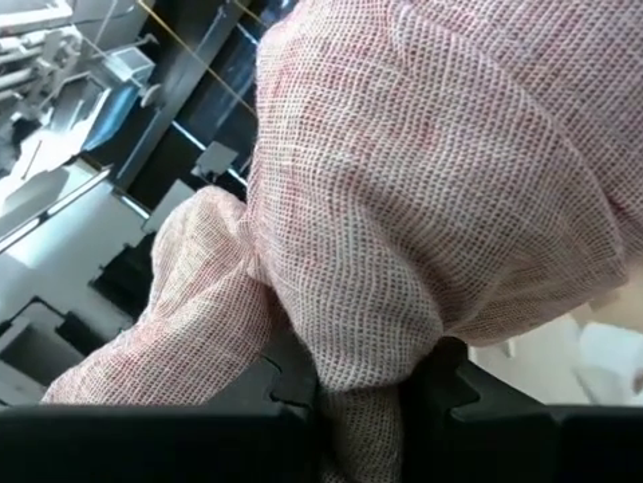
measured depth of the spot at (36, 66) - 249 cm.
depth difference (the spot at (141, 372) farther than the spot at (413, 306)) - 2 cm.
farther from lens, the spot at (94, 154) or the spot at (330, 328) - The spot at (94, 154).
sensor-to-spot at (286, 175) distance - 7 cm.
measured distance the spot at (94, 154) to the spot at (330, 328) - 420 cm.
Euclidean the spot at (286, 175)–the spot at (141, 372) - 5 cm.
lens-to-spot at (635, 209) distance - 8 cm.
